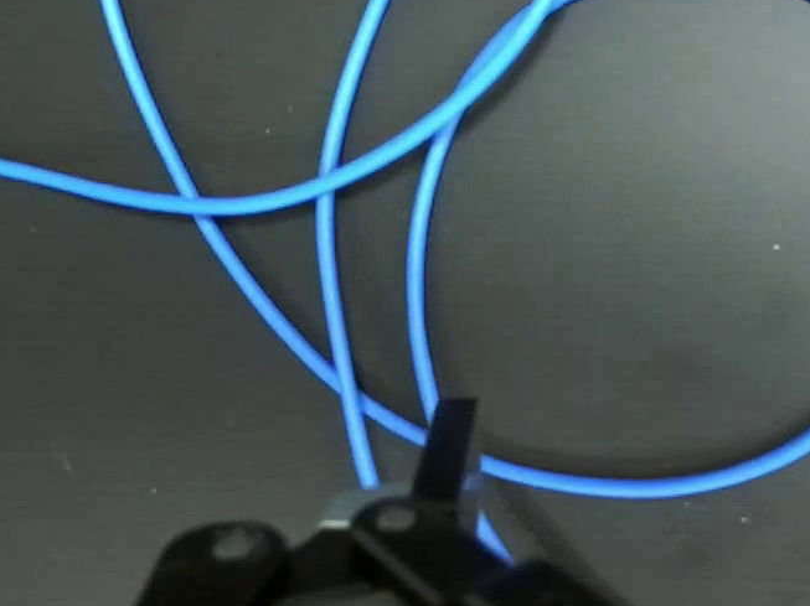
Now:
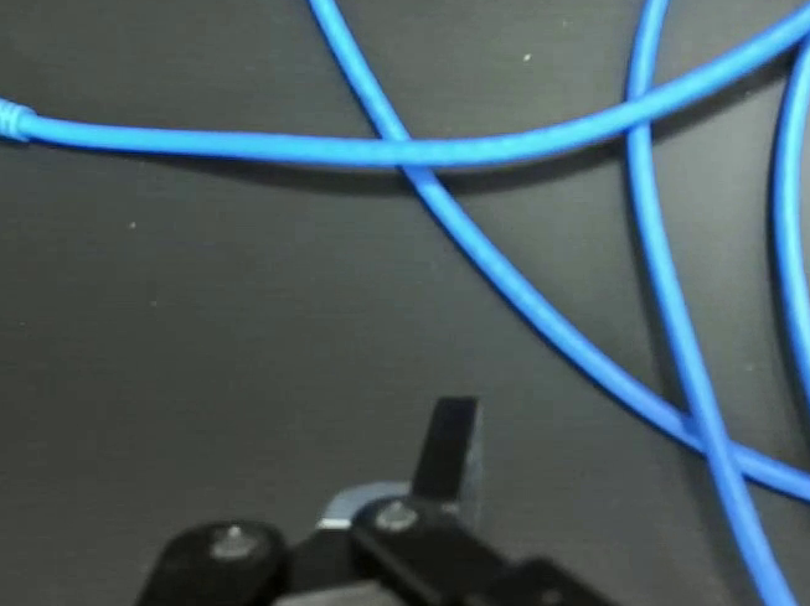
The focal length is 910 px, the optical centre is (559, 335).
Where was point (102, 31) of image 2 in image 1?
[3, 91]
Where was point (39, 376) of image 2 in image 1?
out of view
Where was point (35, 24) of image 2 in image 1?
out of view
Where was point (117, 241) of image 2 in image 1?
[23, 239]
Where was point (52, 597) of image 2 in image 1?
[5, 461]
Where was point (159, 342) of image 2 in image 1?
[52, 308]
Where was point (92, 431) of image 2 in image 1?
[19, 362]
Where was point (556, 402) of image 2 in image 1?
[283, 367]
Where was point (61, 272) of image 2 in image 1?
out of view
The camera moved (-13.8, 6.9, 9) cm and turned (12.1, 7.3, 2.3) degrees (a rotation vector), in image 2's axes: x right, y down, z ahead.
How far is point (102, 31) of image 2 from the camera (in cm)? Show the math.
Same point in image 1: (3, 91)
Lens distortion: small
With the camera's turn undone = (3, 91) rotated by (-12.1, -7.3, -2.3) degrees = (-155, 302)
Disparity in y = 302 - 31 = 271 px
Pixels from centre = 302 - 335 = -33 px
Depth = (focal length * move down - pixels from centre * move ahead) / disparity = (910 * 6.9 - (-33) * 9) / 271 = (6279 - (-297)) / 271 = 6576 / 271 = 24.3 cm
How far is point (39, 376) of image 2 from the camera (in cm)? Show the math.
Same point in image 1: out of view, so can't triangulate
Depth ≈ 23.5 cm
